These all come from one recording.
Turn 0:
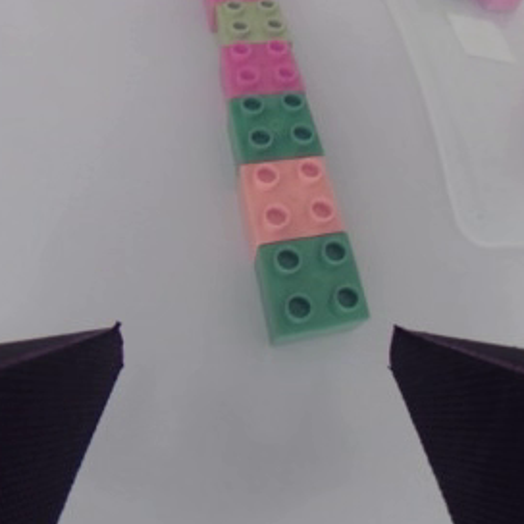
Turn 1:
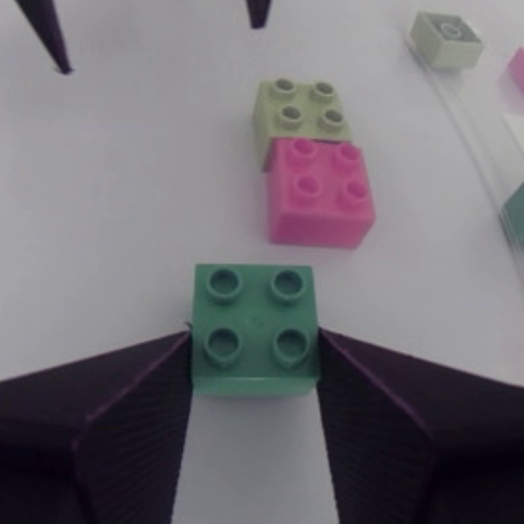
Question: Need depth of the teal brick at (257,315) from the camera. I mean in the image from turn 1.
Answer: Around 4.2 inches.

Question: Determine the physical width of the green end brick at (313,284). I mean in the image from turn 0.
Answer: Around 1.3 inches, I'd say.

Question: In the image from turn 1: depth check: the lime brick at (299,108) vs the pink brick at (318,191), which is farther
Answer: That's the lime brick.

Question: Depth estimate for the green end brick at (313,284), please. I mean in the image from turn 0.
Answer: 5.5 inches from the camera.

